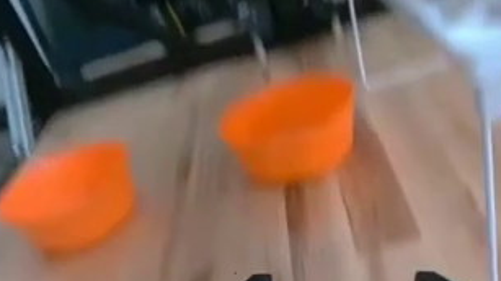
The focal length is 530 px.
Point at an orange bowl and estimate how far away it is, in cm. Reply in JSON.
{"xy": [312, 102], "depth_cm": 49.0}
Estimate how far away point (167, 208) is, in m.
0.46
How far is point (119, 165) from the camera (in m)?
0.48
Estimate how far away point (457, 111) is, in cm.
45.9
